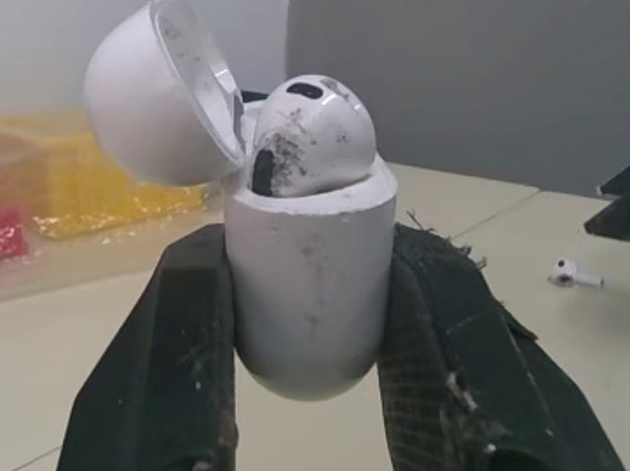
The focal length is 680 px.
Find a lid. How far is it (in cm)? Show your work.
Position in the image: (164, 107)
Endpoints: (122, 23), (202, 182)
Apparent size = sqrt((202 - 122)^2 + (182 - 23)^2) = 178 px
Actual size: about 2.0 cm
Distance = focal length * actual size / apparent size = 680 * 2.0 / 178 = 7.6 cm
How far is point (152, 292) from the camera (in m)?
0.076
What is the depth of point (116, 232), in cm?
48.2
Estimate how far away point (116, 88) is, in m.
0.073
